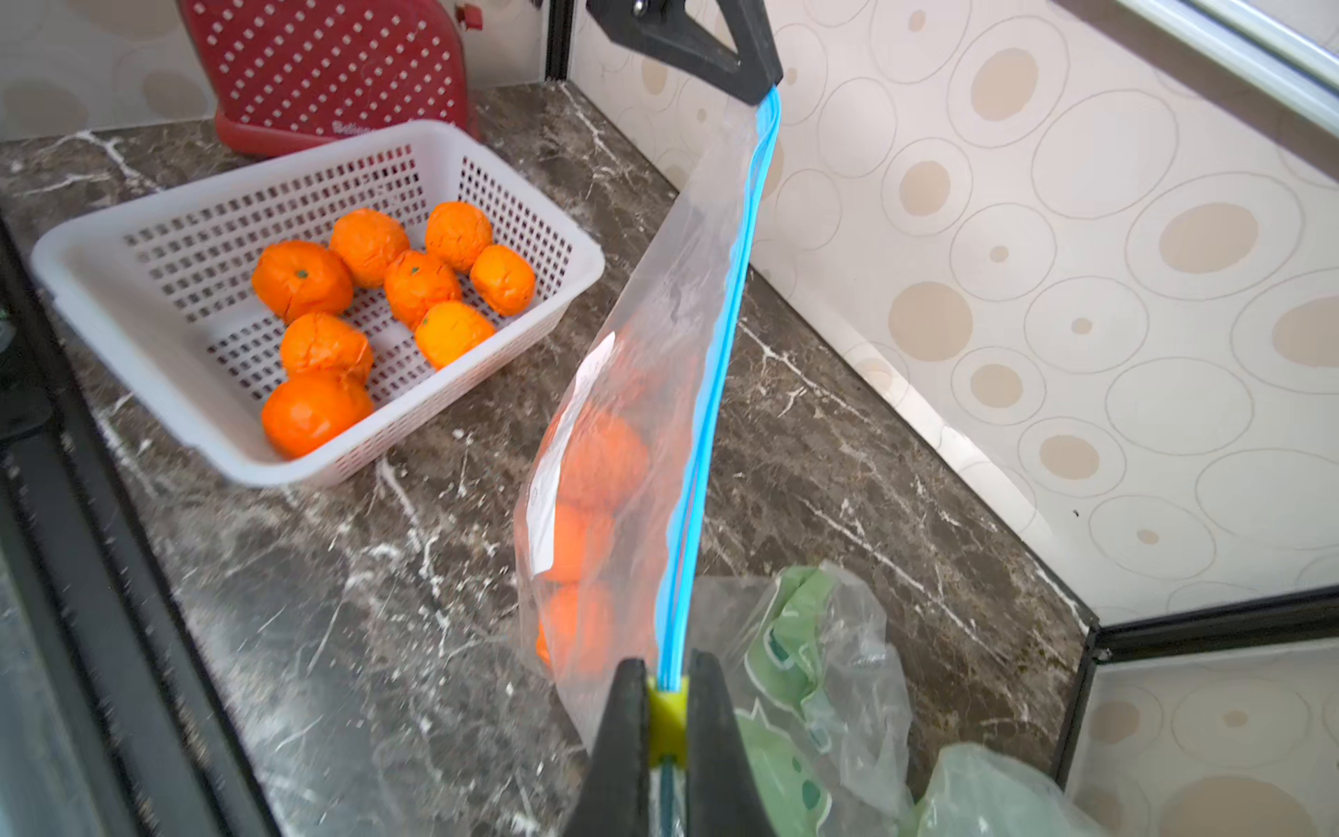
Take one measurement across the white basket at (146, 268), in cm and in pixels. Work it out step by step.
Actual size ≈ 36.1 cm
Edge pixels: (138, 398), (485, 148)
Size in the image = √((485 - 138)² + (398 - 148)²) = 428 px
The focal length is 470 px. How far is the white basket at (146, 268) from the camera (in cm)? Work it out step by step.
Depth = focal length · actual size / size in the image = 470 · 36.1 / 428 = 39.6 cm
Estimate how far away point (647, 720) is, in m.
0.077
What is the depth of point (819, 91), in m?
0.597
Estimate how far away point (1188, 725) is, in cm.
47.8
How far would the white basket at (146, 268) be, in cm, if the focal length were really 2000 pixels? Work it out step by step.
Depth = focal length · actual size / size in the image = 2000 · 36.1 / 428 = 168.7 cm
